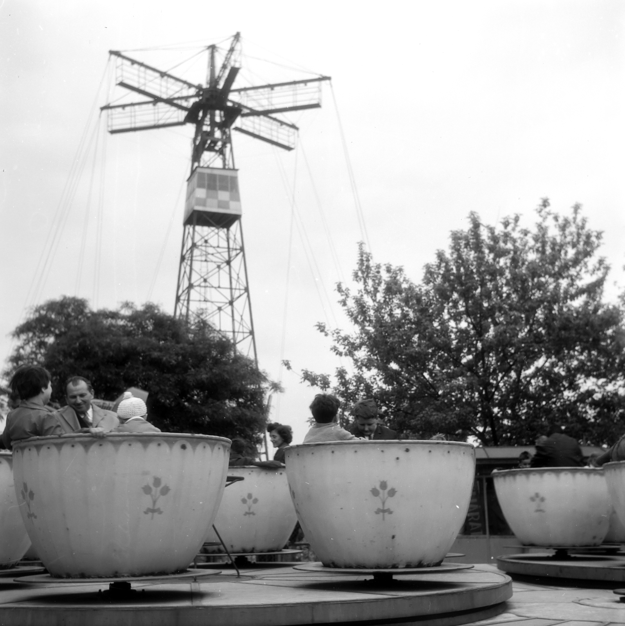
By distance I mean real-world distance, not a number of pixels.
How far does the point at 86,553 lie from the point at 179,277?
29.8 metres

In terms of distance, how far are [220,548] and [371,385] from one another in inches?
536

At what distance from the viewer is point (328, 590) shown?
485cm

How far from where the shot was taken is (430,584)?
16.8 feet

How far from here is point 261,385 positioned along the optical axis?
32.5m

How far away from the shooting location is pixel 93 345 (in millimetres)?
28766

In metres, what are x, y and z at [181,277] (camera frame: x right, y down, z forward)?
(-5.45, -1.45, 33.53)

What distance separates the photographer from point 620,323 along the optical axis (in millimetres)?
19906

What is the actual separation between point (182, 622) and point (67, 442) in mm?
1049

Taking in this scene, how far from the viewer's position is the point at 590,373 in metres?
20.0

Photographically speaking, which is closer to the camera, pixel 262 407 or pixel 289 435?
pixel 289 435

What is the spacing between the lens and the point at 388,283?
21734mm

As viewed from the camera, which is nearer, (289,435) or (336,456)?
(336,456)

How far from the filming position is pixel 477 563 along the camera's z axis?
880 cm

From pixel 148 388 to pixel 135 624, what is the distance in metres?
25.7

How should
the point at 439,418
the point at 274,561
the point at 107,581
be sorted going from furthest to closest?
the point at 439,418 → the point at 274,561 → the point at 107,581

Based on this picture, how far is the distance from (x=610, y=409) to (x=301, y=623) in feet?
57.9

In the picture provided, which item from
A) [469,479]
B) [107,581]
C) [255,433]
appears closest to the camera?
[107,581]

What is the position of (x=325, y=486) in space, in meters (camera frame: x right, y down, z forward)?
(0.07, 1.02, 4.75)

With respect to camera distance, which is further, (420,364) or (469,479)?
(420,364)

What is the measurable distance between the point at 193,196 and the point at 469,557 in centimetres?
2519

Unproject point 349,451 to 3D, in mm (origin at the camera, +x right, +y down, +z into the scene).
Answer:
(215, 801, 4668)

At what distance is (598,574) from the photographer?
622cm
